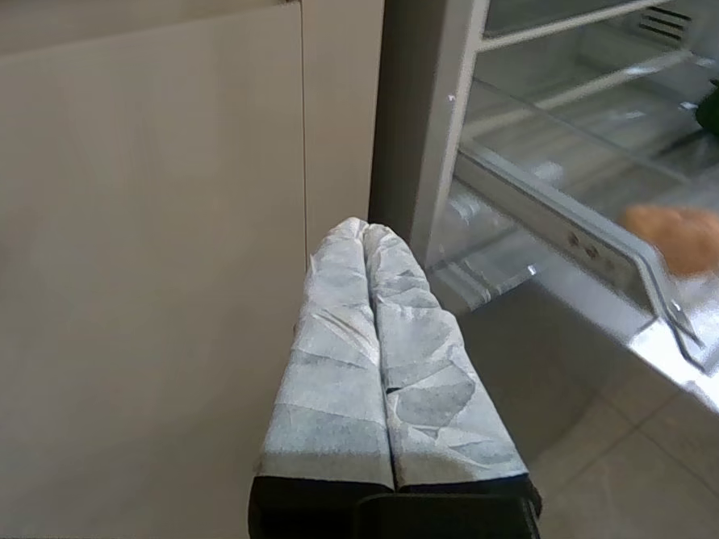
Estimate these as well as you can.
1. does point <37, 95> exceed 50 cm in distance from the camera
No.
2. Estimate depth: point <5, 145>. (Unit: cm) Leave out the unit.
26.0
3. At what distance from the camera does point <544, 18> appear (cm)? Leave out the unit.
46.0
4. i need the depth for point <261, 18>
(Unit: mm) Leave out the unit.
304
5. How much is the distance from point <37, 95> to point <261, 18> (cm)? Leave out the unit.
13.0
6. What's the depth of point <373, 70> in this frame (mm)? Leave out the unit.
378
